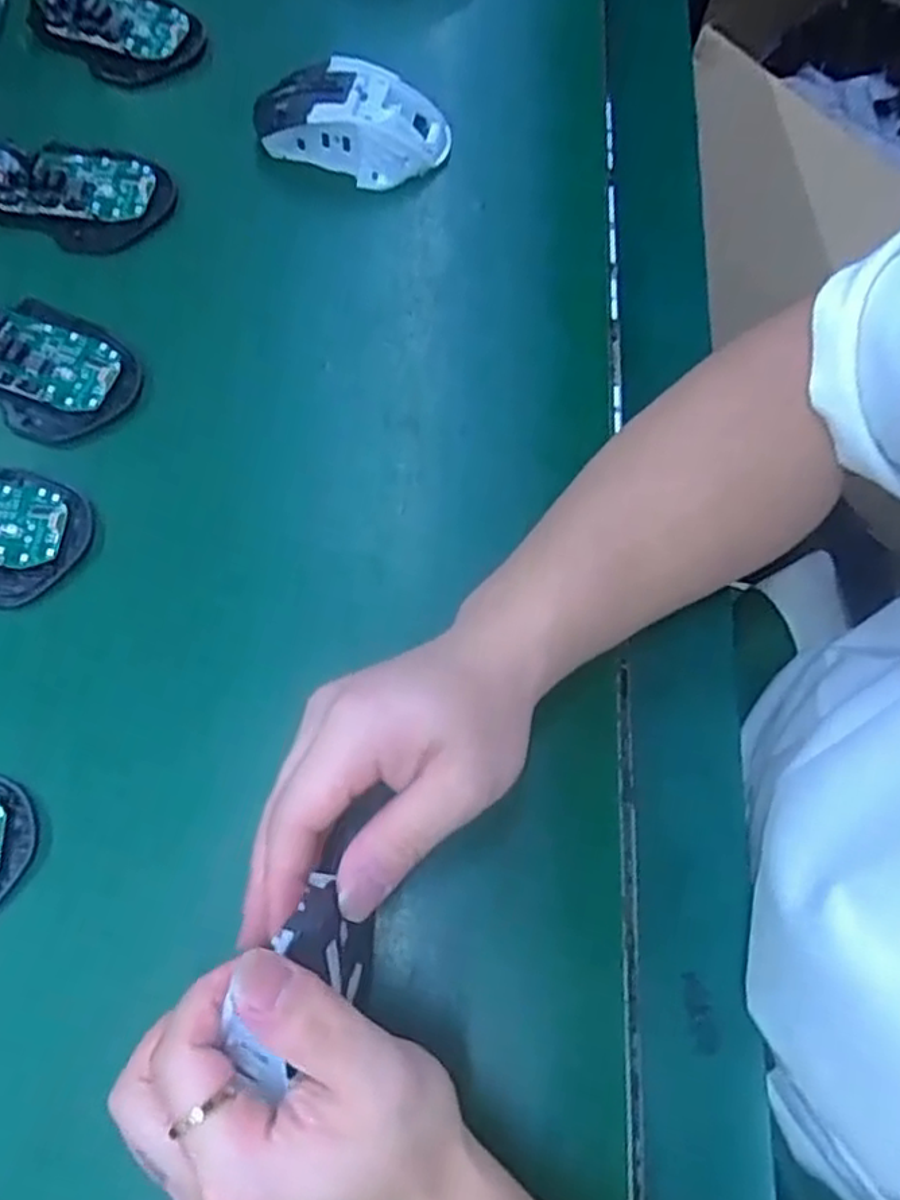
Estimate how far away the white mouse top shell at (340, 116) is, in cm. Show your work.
Endpoints: (262, 93), (447, 160)
Real size ≈ 11.7 cm
Size in pixels = √((447 − 262)² + (160 − 93)²) = 197 px
Focal length ≈ 820 px
Depth = focal length × real size ÷ size in pixels = 820 × 11.7 ÷ 197 = 48.7 cm
